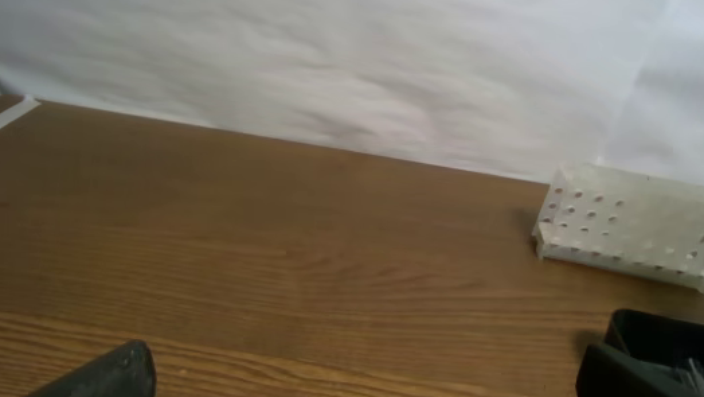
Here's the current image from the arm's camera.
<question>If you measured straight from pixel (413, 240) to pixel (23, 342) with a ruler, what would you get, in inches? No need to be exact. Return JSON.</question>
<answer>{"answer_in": 13}</answer>
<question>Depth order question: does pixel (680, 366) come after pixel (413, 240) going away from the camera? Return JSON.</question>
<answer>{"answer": false}</answer>
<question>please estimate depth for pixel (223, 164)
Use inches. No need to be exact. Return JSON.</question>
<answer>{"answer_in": 22}</answer>
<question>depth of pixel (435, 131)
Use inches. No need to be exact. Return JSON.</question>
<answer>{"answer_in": 24}</answer>
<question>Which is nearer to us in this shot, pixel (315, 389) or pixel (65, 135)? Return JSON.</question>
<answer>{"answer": "pixel (315, 389)"}</answer>
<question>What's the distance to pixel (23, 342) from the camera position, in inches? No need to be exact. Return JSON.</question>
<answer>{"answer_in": 12}</answer>
